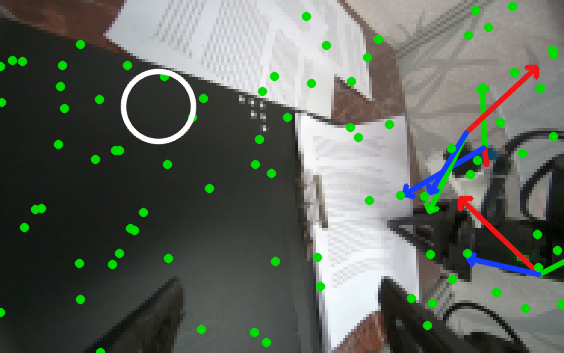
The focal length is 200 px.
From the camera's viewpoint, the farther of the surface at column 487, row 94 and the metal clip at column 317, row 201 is the surface at column 487, row 94.
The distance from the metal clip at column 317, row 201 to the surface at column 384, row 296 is 175 mm.
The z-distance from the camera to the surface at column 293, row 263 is 243 mm.
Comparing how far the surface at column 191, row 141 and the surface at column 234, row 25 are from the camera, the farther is the surface at column 234, row 25.
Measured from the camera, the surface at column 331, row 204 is 308 mm away.
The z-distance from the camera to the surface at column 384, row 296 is 89 mm.
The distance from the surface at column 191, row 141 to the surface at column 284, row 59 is 197 mm.
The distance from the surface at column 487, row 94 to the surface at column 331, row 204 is 623 mm.
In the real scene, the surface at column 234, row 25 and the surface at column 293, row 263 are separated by 291 mm, point to point.
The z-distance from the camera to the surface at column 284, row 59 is 303 mm.
